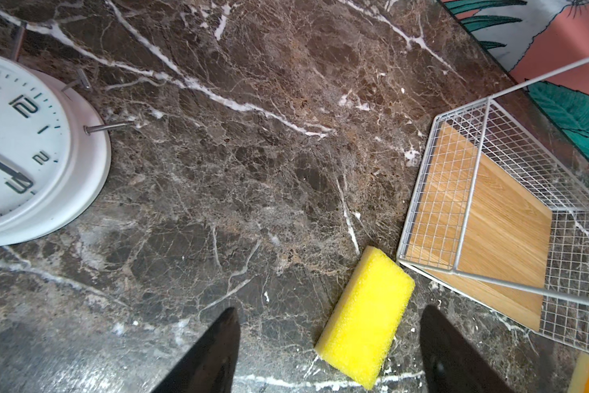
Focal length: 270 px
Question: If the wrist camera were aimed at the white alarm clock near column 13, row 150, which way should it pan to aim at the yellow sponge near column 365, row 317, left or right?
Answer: right

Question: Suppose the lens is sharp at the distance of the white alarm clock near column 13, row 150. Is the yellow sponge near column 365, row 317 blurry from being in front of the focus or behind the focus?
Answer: behind the focus

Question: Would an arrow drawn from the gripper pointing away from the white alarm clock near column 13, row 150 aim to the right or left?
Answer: right

